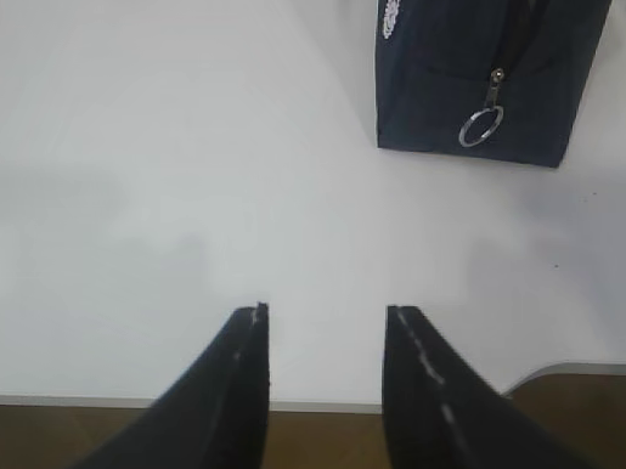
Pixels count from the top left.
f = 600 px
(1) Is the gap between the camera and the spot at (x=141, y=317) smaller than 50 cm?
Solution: Yes
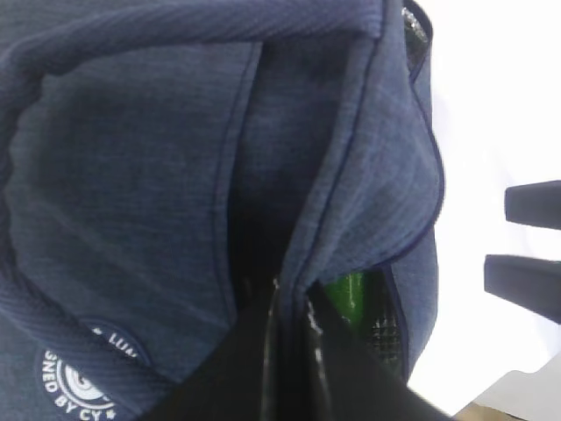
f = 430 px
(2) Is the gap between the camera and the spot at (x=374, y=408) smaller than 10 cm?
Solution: Yes
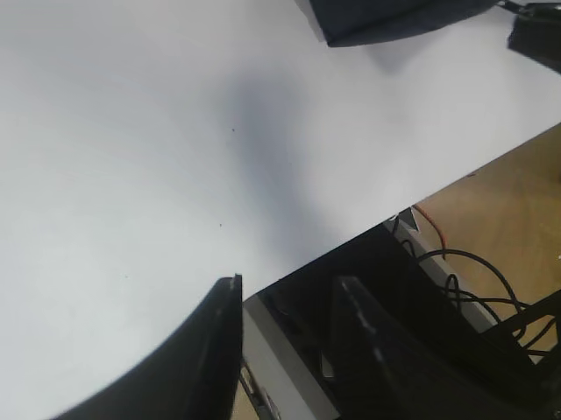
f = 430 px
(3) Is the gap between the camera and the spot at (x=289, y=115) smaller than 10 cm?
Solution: No
